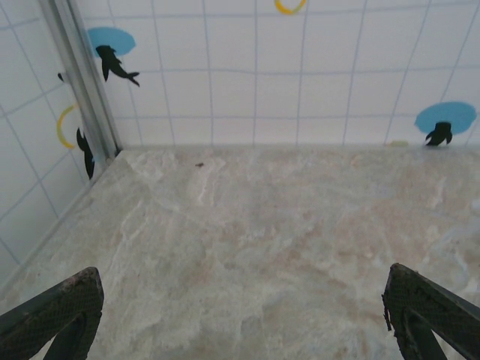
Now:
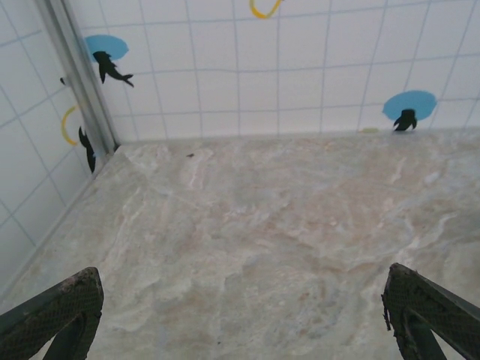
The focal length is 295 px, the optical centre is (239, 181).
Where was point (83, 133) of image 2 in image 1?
[82, 135]
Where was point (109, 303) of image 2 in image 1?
[98, 349]
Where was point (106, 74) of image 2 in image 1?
[110, 71]
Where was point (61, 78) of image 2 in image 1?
[59, 73]
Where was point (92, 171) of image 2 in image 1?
[90, 178]
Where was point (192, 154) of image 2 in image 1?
[202, 164]
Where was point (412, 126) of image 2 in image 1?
[446, 141]
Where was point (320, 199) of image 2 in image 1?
[351, 223]
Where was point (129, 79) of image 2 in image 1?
[135, 78]
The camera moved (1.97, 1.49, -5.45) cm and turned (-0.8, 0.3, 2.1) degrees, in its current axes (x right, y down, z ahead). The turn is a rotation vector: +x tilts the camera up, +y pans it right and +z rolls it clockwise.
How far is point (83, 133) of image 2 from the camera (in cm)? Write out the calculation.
Match in image 1: (82, 135)
Lens distortion: small
Without the rotation = (82, 135) rotated by (0.8, -0.3, -2.1) degrees = (78, 136)
Disparity in x = 78 − 83 = -5 px, too small to triangulate
Estimated depth ≈ 53.8 cm
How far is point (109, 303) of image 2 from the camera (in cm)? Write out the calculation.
Match in image 1: (98, 349)
Lens distortion: small
Without the rotation = (98, 349) rotated by (0.8, -0.3, -2.1) degrees = (103, 349)
Disparity in y = 349 − 303 = 46 px
Pixels from centre = 349 − 181 = 168 px
Depth = (focal length × move down − pixels from centre × move ahead) ÷ disparity = (295 × 1.49 − 168 × (-5.45)) ÷ 46 = (439.55 − (-915.6)) ÷ 46 = 1355.15 ÷ 46 = 29.5 cm
